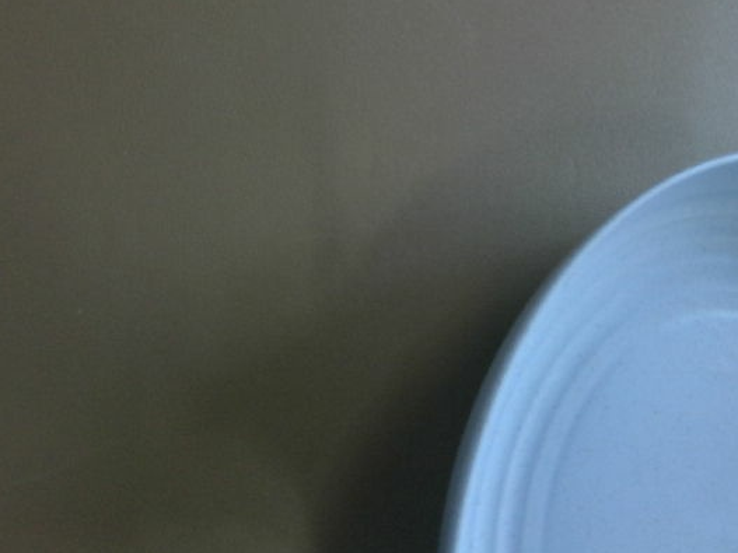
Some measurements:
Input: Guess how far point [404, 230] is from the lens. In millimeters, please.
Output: 193 mm
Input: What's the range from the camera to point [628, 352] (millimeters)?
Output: 191 mm
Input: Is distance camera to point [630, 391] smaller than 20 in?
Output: yes
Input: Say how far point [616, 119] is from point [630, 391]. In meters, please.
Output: 0.088 m
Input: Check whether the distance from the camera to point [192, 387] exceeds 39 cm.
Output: no
